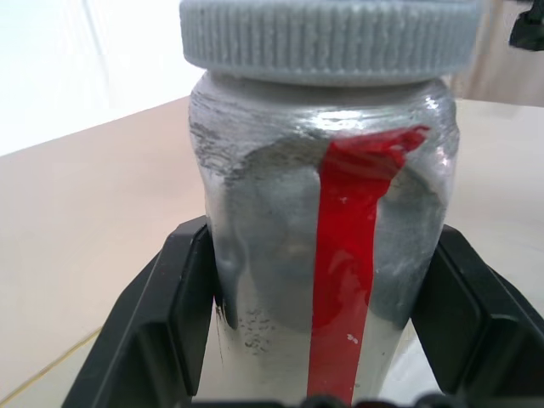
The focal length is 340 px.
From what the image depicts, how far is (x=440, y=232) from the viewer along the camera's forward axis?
0.07 meters

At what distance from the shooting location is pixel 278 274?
6.5 centimetres

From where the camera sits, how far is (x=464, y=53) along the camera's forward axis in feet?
0.19

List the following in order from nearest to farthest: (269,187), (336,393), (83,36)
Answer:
(269,187), (336,393), (83,36)

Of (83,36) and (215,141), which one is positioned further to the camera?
(83,36)

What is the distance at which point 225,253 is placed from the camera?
0.07 meters

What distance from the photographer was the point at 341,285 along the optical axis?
0.210ft

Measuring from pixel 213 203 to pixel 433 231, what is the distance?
0.04m

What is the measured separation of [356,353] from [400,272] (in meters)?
0.02

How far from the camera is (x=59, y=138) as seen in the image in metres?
0.58

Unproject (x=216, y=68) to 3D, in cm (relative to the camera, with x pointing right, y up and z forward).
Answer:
(-1.0, 2.4, 5.8)

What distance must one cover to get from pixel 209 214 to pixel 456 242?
54 millimetres

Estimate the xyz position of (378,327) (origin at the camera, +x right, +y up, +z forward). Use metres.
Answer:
(0.023, -0.027, 0.073)

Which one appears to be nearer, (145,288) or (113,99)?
(145,288)

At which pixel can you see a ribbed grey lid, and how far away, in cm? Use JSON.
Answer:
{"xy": [326, 37], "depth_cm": 5.2}

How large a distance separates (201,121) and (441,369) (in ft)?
0.24

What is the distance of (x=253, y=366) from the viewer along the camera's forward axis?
0.265 ft

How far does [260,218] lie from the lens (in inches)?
2.38
